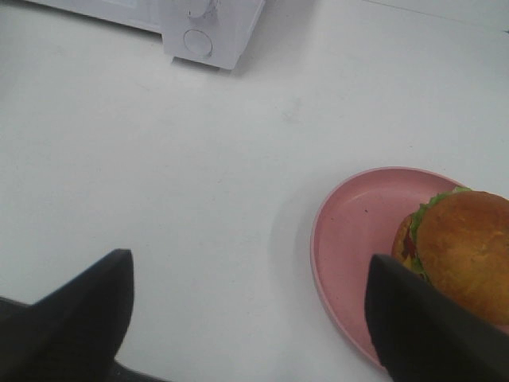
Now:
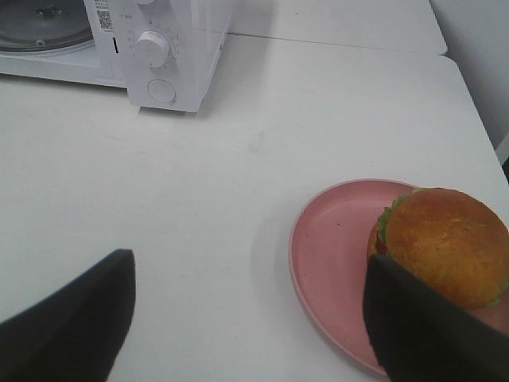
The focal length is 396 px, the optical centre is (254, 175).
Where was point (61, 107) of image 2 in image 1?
[93, 46]
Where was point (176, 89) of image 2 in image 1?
[213, 43]
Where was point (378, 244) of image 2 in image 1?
[406, 242]
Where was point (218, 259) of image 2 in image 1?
[237, 231]
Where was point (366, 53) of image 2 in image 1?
[423, 22]
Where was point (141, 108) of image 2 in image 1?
[175, 58]
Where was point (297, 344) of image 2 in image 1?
[307, 328]
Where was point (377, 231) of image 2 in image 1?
[408, 228]
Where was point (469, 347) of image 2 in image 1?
on the gripper
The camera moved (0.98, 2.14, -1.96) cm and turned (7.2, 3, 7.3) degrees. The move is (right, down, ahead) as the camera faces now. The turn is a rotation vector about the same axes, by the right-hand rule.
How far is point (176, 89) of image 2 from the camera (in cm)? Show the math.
Match in image 1: (213, 43)
Lens distortion: small
Without the rotation = (213, 43) rotated by (-7.2, -3, -7.3) degrees = (181, 103)
Disparity in y = 103 - 89 = 14 px
Pixels from centre = 103 - 175 = -72 px
Depth = (focal length * move down - pixels from centre * move ahead) / disparity = (396 * 2.14 - (-72) * (-1.96)) / 14 = (847.44 - 141.12) / 14 = 706.32 / 14 = 50.5 cm
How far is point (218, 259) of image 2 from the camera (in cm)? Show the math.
Match in image 1: (237, 231)
Lens distortion: small
Without the rotation = (237, 231) rotated by (-7.2, -3, -7.3) degrees = (226, 286)
Disparity in y = 286 - 259 = 27 px
Pixels from centre = 286 - 175 = 111 px
Depth = (focal length * move down - pixels from centre * move ahead) / disparity = (396 * 2.14 - 111 * (-1.96)) / 27 = (847.44 - (-217.56)) / 27 = 1065 / 27 = 39.4 cm
